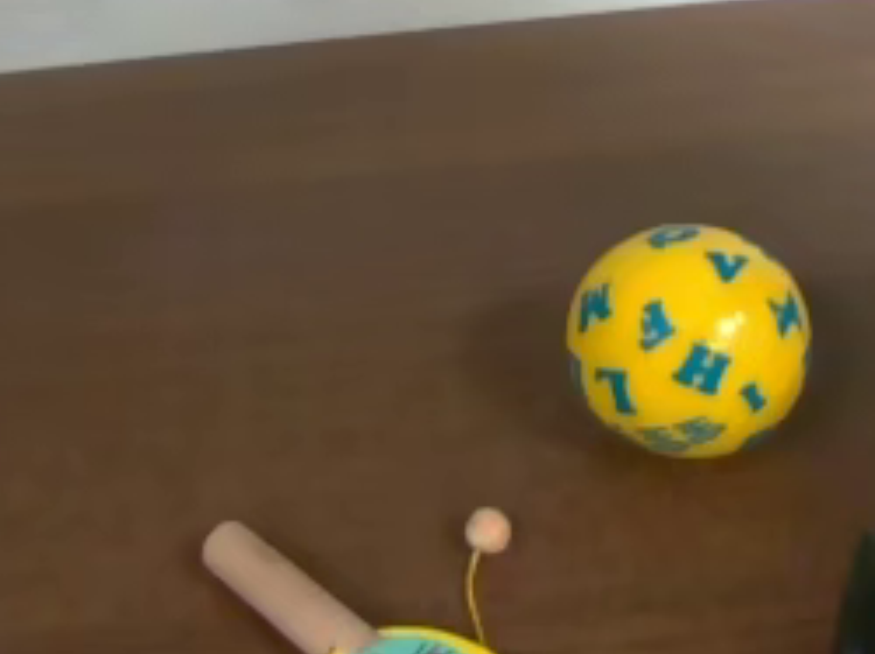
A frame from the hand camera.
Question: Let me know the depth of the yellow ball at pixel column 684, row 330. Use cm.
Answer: Around 31.4 cm

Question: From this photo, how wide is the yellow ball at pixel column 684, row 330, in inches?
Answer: Around 2.6 in

